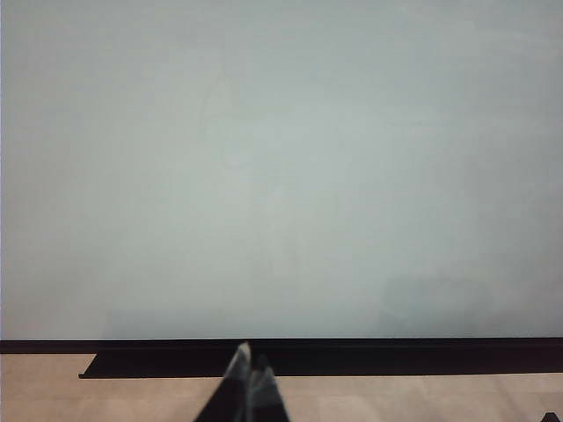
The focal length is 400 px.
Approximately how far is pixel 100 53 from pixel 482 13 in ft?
1.345

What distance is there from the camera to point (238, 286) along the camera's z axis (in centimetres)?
54.9

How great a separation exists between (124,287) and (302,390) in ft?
0.894

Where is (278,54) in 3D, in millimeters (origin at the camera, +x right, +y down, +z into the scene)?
(-11, -171, 435)

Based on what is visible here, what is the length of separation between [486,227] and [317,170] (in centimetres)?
23.8

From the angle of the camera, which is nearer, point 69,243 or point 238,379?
point 238,379

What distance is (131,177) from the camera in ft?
1.585

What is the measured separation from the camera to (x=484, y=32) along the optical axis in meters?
0.434

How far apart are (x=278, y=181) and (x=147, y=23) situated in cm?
22.1

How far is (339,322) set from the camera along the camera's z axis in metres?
0.580

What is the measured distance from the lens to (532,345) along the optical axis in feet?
1.909

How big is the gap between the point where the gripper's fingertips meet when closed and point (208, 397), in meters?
0.457

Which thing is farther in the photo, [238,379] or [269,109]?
[269,109]

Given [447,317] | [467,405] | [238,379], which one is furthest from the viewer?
[447,317]

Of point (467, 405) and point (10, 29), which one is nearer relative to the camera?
point (10, 29)

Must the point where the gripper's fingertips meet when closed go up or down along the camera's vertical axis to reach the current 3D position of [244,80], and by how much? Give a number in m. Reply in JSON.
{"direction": "up", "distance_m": 0.184}

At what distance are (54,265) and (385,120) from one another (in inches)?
18.14

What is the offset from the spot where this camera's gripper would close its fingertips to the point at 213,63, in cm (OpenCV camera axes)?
(-7.3, -20.0, 34.1)

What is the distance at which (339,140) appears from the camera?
1.551ft

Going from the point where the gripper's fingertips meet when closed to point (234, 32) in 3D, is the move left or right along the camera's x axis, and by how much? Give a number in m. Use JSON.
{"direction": "left", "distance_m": 0.049}

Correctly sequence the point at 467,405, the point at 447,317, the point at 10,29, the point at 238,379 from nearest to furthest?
the point at 238,379, the point at 10,29, the point at 467,405, the point at 447,317

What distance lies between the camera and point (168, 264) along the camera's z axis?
53.2 centimetres

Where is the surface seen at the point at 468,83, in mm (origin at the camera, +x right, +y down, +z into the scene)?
(203, -146, 453)

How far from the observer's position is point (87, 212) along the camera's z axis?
499 mm

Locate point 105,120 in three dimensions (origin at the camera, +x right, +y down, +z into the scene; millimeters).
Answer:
(-209, -104, 457)

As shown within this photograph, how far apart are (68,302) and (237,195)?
285 millimetres

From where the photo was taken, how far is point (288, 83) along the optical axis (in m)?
0.447
